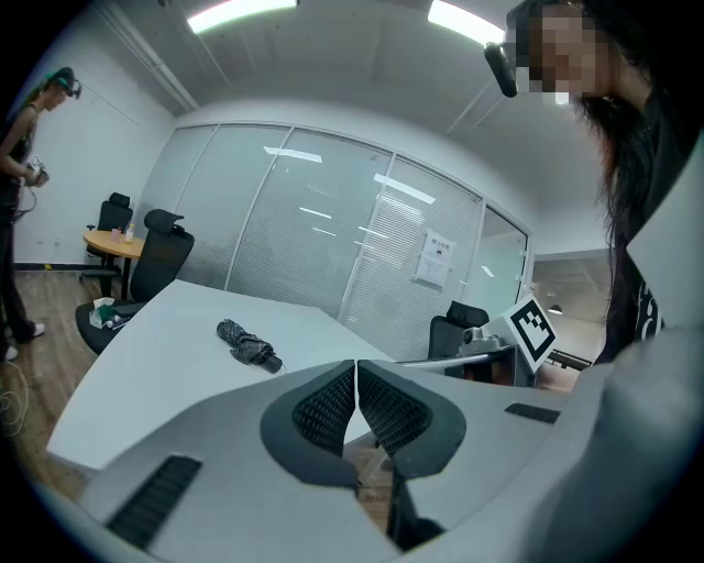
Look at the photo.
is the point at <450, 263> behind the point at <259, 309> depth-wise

yes

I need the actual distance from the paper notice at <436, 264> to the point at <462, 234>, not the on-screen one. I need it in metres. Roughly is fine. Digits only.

0.4

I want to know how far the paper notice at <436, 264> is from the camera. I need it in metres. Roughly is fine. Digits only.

1.4

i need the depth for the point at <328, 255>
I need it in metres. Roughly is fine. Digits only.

1.4

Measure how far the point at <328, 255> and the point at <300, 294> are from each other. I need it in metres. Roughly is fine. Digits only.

0.4

